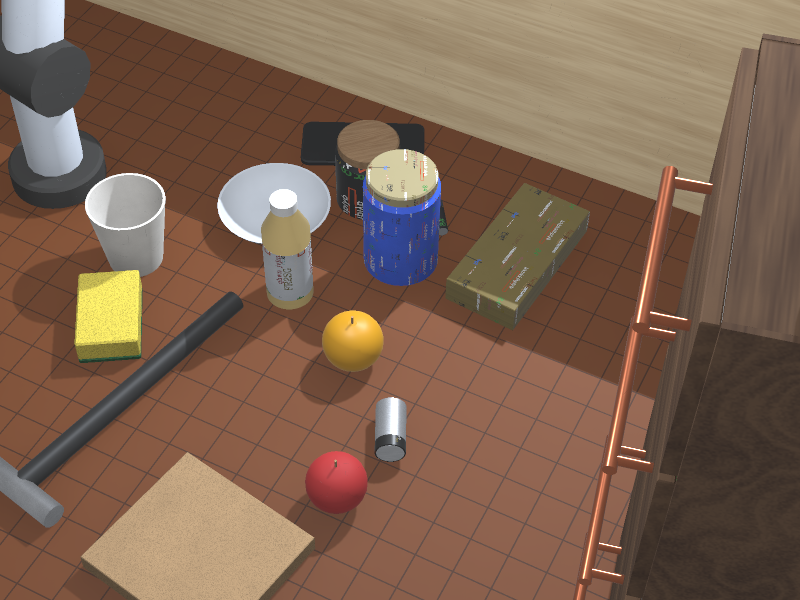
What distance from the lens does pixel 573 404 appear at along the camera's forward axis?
1551 millimetres

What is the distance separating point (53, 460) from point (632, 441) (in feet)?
2.007

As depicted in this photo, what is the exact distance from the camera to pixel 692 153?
5.938 ft

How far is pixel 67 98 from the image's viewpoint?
1.635 meters

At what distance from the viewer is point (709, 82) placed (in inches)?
67.69

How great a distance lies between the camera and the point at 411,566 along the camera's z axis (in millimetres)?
1419

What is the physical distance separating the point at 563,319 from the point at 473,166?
10.56 inches

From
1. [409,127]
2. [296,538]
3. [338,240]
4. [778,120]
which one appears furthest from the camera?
[409,127]

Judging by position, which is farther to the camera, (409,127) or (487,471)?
(409,127)

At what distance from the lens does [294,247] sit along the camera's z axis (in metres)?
1.558

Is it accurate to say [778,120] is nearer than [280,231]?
Yes

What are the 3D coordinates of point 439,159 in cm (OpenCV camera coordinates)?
(5.0, -17.9, 179.9)

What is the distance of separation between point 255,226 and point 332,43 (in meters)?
0.384

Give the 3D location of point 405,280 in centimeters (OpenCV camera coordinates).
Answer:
(0.6, -2.3, 164.6)

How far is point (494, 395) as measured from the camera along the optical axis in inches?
61.34

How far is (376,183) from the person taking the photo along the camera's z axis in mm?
1564

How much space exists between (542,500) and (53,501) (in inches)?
19.71
